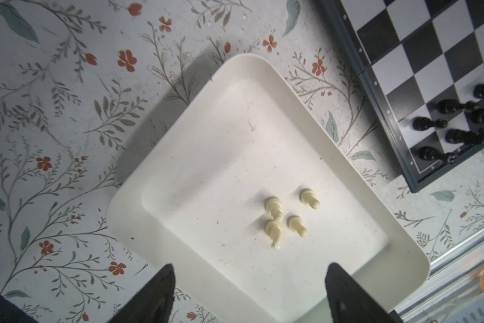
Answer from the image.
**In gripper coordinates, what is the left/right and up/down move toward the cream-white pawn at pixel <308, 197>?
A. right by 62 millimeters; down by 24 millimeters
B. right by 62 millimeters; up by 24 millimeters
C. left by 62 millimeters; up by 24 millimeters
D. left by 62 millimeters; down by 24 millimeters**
A

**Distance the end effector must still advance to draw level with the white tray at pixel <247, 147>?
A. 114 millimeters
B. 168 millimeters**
A

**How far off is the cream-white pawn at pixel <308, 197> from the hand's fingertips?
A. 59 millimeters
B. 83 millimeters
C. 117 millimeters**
C

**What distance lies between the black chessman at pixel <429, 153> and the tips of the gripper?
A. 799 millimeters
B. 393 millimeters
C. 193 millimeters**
C

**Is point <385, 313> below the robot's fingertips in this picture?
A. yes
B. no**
A

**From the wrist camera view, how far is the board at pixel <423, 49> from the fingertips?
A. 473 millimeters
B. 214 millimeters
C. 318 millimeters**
B

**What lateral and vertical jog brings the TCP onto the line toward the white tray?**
left by 1 millimeter, up by 20 millimeters

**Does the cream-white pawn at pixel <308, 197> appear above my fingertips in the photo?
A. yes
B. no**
A

